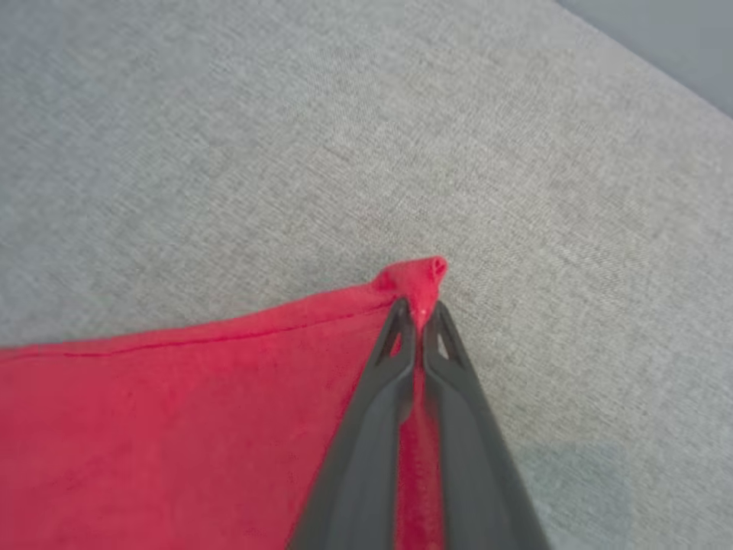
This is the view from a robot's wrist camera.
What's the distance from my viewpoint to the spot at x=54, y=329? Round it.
I'd estimate 5 inches.
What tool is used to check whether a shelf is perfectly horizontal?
A spirit level
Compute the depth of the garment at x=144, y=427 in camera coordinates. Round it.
Roughly 4 inches from the viewpoint.
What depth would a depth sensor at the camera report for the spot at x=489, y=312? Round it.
Its depth is about 5 inches.
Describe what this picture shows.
A dark two-fingered gripper pinches the corner of a piece of red fabric over a grey, woven-looking surface.
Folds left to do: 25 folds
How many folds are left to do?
There are 25 folds left to do.
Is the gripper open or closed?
Closed, pinching the fabric
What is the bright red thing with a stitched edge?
It is a piece of red fabric with a stitched hem.
